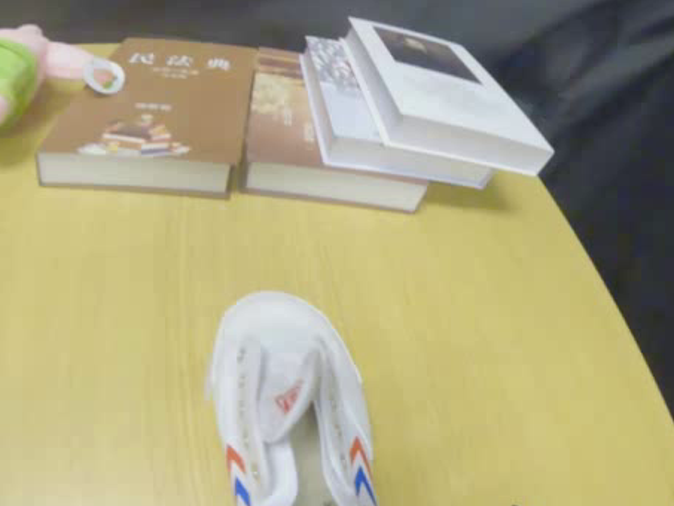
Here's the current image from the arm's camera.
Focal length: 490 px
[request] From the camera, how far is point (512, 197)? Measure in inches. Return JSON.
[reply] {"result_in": 21.6}
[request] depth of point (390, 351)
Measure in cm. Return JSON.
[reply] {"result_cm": 35.1}
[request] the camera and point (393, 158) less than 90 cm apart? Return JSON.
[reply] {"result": true}
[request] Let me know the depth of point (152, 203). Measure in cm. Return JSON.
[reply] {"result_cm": 38.8}
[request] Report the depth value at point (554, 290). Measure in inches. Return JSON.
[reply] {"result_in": 18.1}
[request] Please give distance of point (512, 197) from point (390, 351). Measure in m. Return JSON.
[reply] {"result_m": 0.305}
